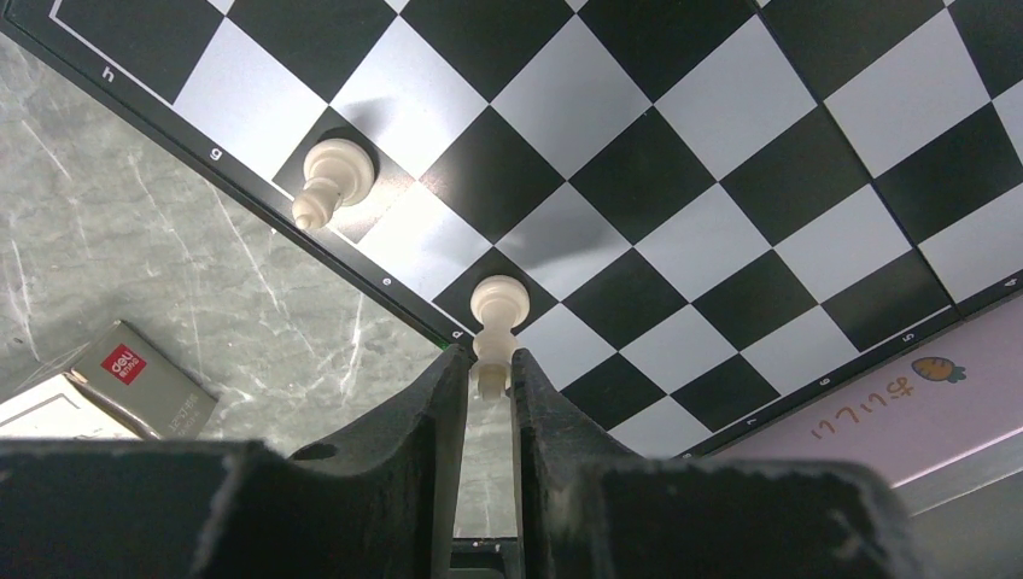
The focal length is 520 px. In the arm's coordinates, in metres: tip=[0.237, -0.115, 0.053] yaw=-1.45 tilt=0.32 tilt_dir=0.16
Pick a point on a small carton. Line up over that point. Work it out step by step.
Small carton: pixel (132, 385)
Going straight down, the gripper lands at: (488, 353)
Error right in the image ~ -0.143 m
Error up in the image ~ -0.046 m
Image right, in the arm's axes = (cos(yaw), sin(yaw)) = (cos(-1.45), sin(-1.45)) = (0.121, -0.993)
Image up, in the arm's axes = (-sin(yaw), cos(yaw)) = (0.993, 0.121)
Move = error right * image right + error up * image up = -0.143 * (0.121, -0.993) + (-0.046) * (0.993, 0.121) = (-0.063, 0.136) m
Goal = tip + move = (0.237, -0.115) + (-0.063, 0.136) = (0.174, 0.021) m
Distance to move = sqrt((-0.063)**2 + 0.136**2) = 0.150 m
Lined up before moving (within 0.02 m)? 0.150 >= 0.02, so no
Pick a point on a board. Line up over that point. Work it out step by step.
Board: pixel (747, 145)
Going straight down, the gripper lands at: (488, 353)
Error right in the image ~ 0.073 m
Error up in the image ~ 0.052 m
Image right, in the arm's axes = (cos(yaw), sin(yaw)) = (cos(-1.45), sin(-1.45)) = (0.121, -0.993)
Image up, in the arm's axes = (-sin(yaw), cos(yaw)) = (0.993, 0.121)
Move = error right * image right + error up * image up = 0.073 * (0.121, -0.993) + 0.052 * (0.993, 0.121) = (0.060, -0.066) m
Goal = tip + move = (0.237, -0.115) + (0.060, -0.066) = (0.297, -0.181) m
Distance to move = sqrt(0.060**2 + (-0.066)**2) = 0.089 m
Lined up before moving (within 0.02 m)? 0.089 >= 0.02, so no
